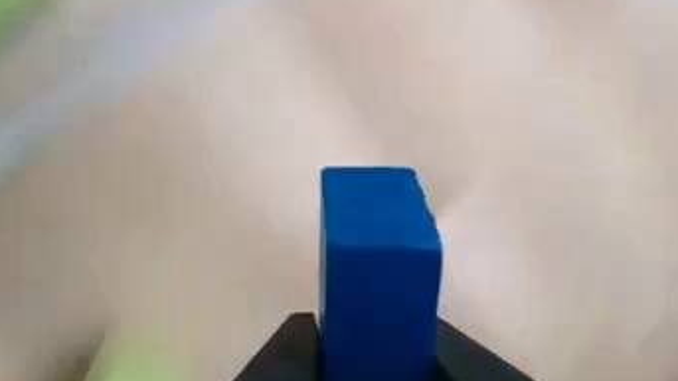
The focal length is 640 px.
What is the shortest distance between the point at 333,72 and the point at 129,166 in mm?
77

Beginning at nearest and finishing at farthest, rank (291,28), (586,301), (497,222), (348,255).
(348,255) < (291,28) < (497,222) < (586,301)

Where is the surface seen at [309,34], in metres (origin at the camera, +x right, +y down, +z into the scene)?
(-0.010, -0.053, 0.222)

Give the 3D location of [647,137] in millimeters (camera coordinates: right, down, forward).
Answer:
(138, -23, 296)

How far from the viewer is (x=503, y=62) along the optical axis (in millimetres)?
257

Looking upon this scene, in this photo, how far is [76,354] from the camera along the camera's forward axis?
0.205 metres

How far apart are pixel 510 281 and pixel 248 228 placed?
0.401 ft

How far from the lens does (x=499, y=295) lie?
0.277 meters

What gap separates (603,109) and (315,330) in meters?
0.229

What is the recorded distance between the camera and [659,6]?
0.936 ft

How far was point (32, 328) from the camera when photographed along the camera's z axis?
198mm

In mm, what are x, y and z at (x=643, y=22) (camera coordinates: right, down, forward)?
(129, -71, 283)

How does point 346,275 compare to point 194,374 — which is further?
point 194,374

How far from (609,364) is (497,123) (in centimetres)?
14.1

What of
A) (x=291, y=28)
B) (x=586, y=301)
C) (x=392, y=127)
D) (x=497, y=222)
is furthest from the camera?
(x=586, y=301)

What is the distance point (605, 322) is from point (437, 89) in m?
0.148

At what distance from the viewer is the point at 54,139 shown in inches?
7.59

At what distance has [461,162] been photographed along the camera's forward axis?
257 millimetres

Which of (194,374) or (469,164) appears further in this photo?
(469,164)

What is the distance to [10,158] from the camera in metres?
0.188

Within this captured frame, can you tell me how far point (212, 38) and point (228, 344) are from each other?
0.106 m

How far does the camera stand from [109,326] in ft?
0.684

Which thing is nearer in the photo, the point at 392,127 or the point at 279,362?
the point at 279,362
